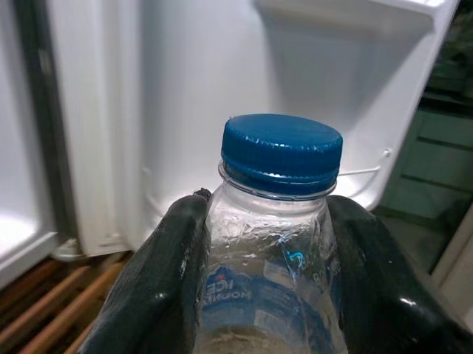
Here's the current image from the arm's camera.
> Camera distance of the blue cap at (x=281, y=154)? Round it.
roughly 0.07 metres
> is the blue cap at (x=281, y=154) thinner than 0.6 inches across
nope
